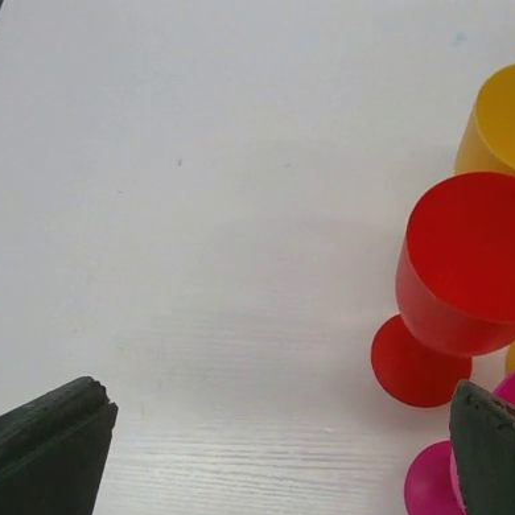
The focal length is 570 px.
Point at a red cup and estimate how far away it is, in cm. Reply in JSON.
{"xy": [487, 267], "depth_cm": 30.1}
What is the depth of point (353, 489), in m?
0.39
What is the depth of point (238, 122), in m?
0.50
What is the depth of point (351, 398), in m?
0.41
